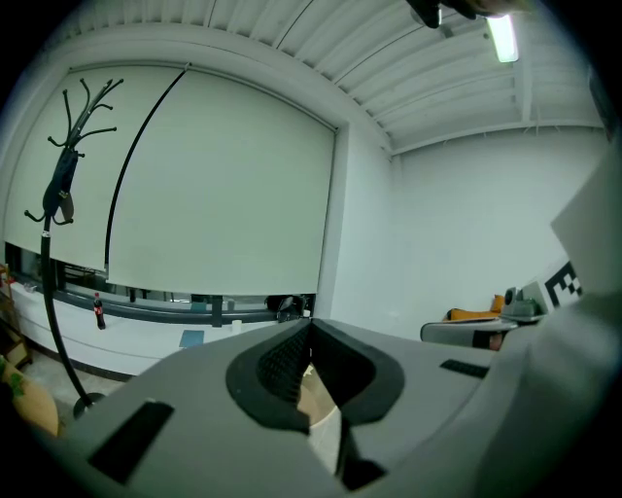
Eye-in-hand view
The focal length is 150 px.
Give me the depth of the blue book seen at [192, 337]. Close to 0.74 m.
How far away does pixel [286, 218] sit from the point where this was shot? About 1.22 m.
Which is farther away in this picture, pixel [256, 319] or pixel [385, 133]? Pixel [385, 133], by depth.
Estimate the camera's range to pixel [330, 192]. Roughly 1.47 m from the viewpoint.
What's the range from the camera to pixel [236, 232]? Pixel [236, 232] sits about 1.00 m away.
